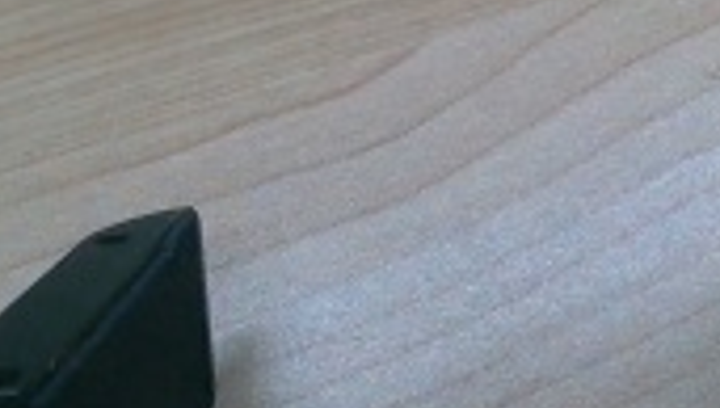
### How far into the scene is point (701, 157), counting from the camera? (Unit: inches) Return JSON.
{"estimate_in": 4.8}

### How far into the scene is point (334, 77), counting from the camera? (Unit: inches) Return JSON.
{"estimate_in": 5.2}

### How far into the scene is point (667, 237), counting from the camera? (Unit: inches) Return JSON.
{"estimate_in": 4.6}

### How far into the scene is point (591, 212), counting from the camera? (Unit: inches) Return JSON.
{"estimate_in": 4.7}

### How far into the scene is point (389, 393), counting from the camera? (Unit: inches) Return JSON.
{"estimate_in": 4.4}

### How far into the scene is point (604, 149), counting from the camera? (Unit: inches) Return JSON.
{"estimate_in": 4.9}

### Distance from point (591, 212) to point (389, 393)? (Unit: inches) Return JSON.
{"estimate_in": 1.4}

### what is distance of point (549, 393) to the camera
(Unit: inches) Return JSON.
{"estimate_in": 4.3}

